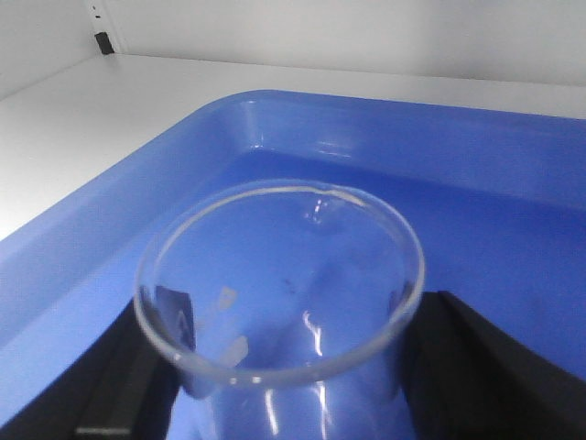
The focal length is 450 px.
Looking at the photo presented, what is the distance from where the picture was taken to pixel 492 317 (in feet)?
0.532

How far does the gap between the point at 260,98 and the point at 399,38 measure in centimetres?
13.0

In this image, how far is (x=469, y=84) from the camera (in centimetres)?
31.2

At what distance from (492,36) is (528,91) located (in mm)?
45

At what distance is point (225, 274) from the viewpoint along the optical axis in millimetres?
121

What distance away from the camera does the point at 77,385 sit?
0.077 meters

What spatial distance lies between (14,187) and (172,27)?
23.5 centimetres

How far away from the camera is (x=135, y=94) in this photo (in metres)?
0.406

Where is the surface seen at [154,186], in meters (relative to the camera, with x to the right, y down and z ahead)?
(-0.074, -0.010, 0.239)

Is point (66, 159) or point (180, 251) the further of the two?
point (66, 159)

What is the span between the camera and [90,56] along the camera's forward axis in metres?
0.523

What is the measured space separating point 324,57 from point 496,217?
233 mm

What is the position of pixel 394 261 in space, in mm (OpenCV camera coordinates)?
(25, 14, 115)

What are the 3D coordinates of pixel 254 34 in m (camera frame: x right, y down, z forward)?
(-0.036, -0.154, 0.408)

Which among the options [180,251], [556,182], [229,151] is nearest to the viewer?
[180,251]

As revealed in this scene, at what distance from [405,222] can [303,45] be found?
0.787ft

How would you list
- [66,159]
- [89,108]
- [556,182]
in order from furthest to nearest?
[89,108] > [66,159] > [556,182]

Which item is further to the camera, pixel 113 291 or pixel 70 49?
pixel 70 49

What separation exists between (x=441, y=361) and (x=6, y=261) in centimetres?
18.0

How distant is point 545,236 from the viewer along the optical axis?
7.34 inches

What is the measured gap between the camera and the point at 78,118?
0.386 metres

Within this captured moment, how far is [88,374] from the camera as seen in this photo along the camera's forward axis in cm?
7.9

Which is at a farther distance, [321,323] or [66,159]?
[66,159]
